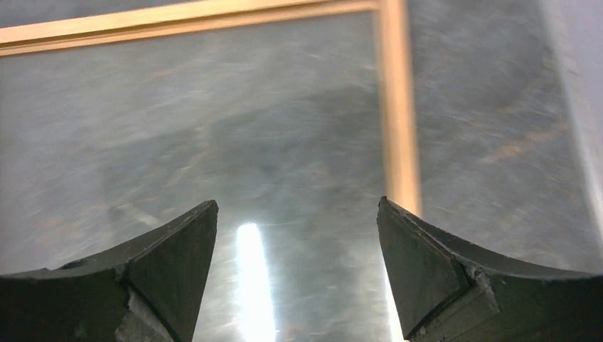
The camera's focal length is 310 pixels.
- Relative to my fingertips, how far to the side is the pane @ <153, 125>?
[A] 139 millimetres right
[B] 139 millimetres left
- B
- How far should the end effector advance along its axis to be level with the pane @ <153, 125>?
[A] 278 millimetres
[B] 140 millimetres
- B
